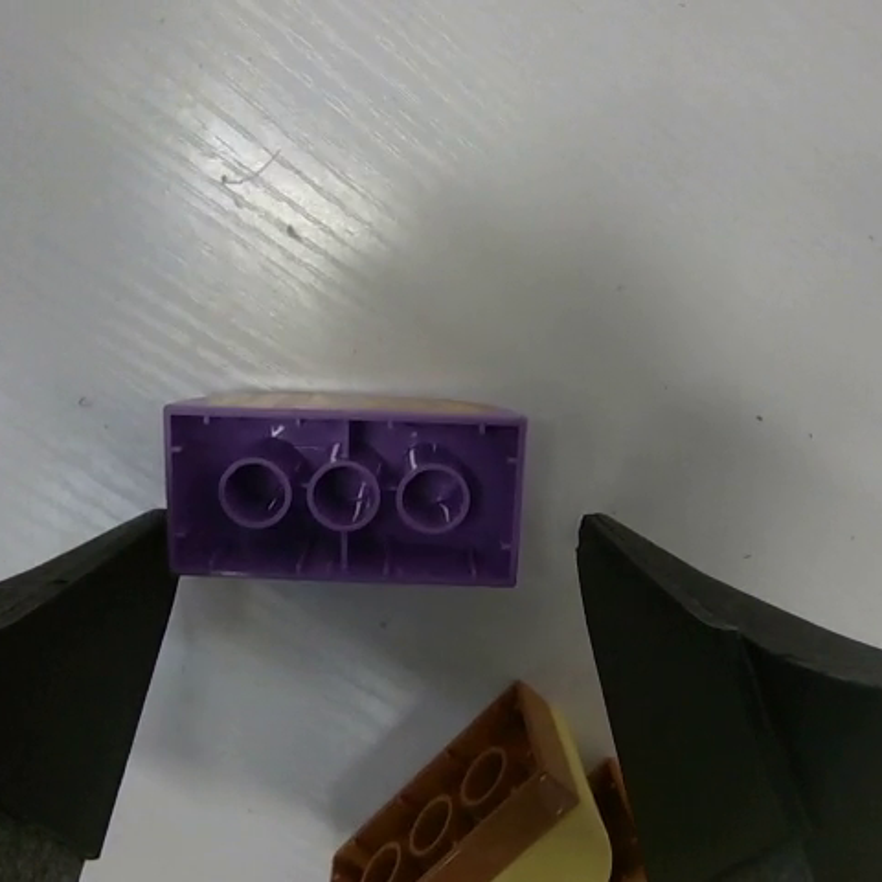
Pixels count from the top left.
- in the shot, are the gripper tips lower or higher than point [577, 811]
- higher
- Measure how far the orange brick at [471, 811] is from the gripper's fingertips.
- around 6.0 centimetres
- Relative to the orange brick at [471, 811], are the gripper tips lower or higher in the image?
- higher
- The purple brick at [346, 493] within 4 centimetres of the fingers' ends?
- yes
